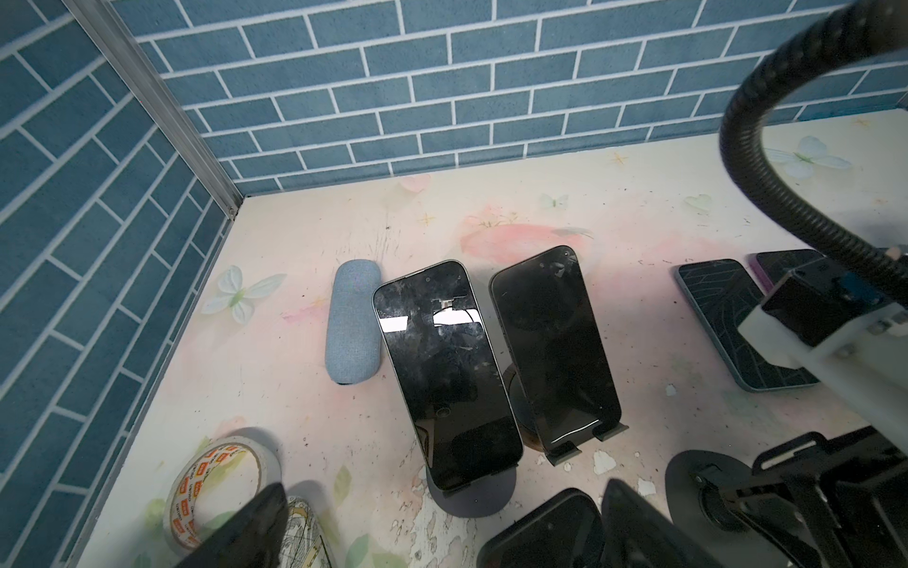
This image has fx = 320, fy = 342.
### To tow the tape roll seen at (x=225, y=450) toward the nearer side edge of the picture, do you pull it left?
yes

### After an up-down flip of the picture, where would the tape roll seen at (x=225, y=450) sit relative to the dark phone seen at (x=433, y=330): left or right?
left

